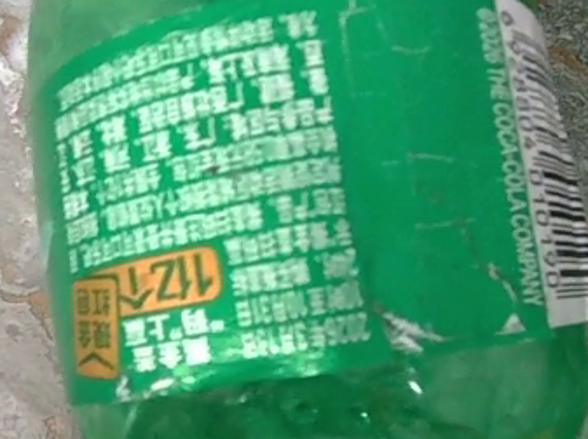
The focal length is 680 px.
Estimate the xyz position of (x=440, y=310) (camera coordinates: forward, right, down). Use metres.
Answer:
(0.059, 0.013, 0.008)

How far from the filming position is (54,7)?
0.074 meters

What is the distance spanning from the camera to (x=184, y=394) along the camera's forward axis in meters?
0.060

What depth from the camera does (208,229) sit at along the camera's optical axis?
60 millimetres

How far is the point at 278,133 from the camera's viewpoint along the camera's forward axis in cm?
6.1

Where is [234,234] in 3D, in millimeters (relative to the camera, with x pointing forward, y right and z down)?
(60, -5, 1)

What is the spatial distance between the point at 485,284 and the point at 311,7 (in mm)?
29

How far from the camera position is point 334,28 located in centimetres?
6.2

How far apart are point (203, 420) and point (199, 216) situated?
0.018 meters

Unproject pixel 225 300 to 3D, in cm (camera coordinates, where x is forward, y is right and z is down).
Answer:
(5.9, -0.6, 0.7)

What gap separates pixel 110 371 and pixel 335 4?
0.039 m

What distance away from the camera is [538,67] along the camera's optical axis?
72mm

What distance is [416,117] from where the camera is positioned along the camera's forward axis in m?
0.061

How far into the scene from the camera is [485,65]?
66 millimetres

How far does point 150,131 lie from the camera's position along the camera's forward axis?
0.207ft
